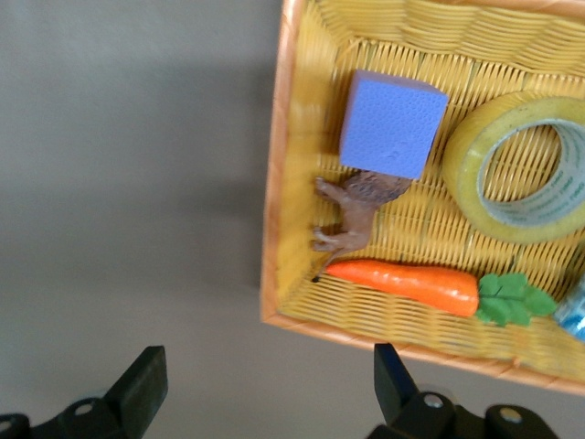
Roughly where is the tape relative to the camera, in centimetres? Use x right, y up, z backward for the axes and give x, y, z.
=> 19.8, 0.5, -27.2
